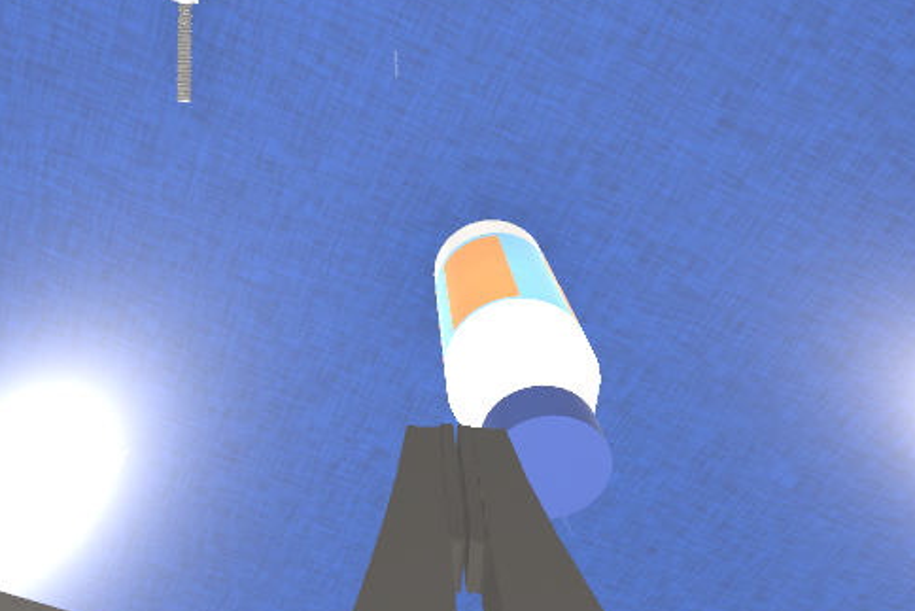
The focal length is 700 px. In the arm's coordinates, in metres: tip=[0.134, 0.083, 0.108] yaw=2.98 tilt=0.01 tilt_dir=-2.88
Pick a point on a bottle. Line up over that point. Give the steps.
Bottle: pixel (520, 362)
Spot straight below the gripper: (424, 185)
Gap right in the image: about 0.023 m
Gap up in the image: about -0.018 m
Image right, in the arm's axes = (cos(yaw), sin(yaw)) = (cos(2.98), sin(2.98)) = (-0.987, 0.161)
Image up, in the arm's axes = (-sin(yaw), cos(yaw)) = (-0.161, -0.987)
Move = gap right * image right + gap up * image up = 0.023 * (-0.987, 0.161) + (-0.018) * (-0.161, -0.987) = (-0.020, 0.021) m
Goal = tip + move = (0.134, 0.083) + (-0.020, 0.021) = (0.114, 0.104) m
Distance to move = sqrt((-0.020)^2 + 0.021^2) = 0.029 m
Lined up before moving (within 0.02 m)? 0.029 >= 0.02, so no
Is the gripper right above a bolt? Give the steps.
Bolt: pixel (184, 40)
Spot straight below the gripper: (424, 185)
Gap right in the image: about -0.083 m
Gap up in the image: about 0.049 m
Image right, in the arm's axes = (cos(yaw), sin(yaw)) = (cos(2.98), sin(2.98)) = (-0.987, 0.161)
Image up, in the arm's axes = (-sin(yaw), cos(yaw)) = (-0.161, -0.987)
Move = gap right * image right + gap up * image up = -0.083 * (-0.987, 0.161) + 0.049 * (-0.161, -0.987) = (0.074, -0.062) m
Goal = tip + move = (0.134, 0.083) + (0.074, -0.062) = (0.208, 0.021) m
Distance to move = sqrt(0.074^2 + (-0.062)^2) = 0.097 m
Lined up (within 0.02 m)? 0.097 >= 0.02, so no
